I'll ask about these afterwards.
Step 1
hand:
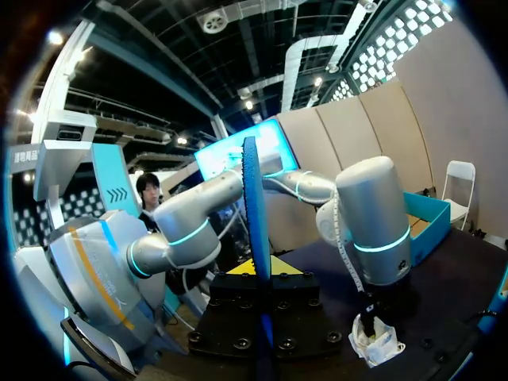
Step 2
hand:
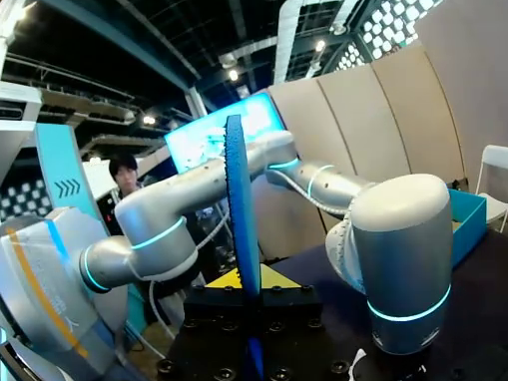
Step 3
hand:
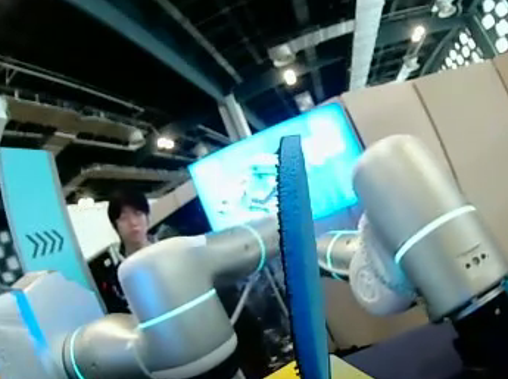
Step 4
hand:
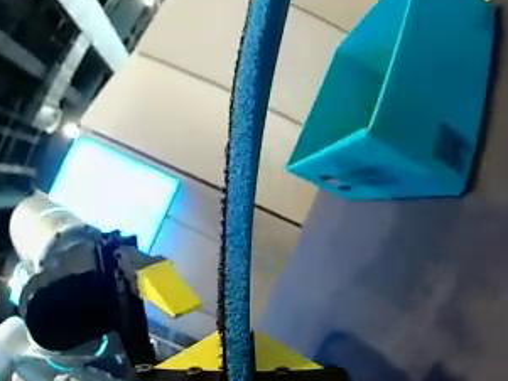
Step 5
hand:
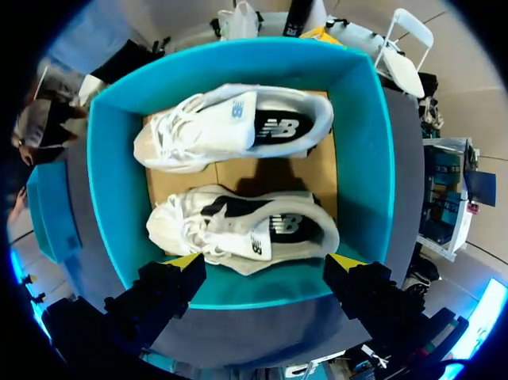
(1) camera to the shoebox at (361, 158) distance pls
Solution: 0.20 m
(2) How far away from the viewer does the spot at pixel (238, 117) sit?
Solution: 0.15 m
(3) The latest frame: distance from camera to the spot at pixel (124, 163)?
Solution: 0.19 m
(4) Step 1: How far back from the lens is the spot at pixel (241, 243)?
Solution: 2.33 m
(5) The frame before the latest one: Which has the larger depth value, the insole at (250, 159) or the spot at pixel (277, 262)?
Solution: the spot at pixel (277, 262)
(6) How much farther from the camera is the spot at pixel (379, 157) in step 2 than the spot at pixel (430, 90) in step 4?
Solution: 1.81 m
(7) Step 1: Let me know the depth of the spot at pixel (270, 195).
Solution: 2.05 m
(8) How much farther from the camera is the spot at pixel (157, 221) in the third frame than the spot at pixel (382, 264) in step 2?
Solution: 2.48 m
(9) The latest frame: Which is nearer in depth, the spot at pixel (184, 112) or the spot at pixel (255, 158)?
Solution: the spot at pixel (184, 112)
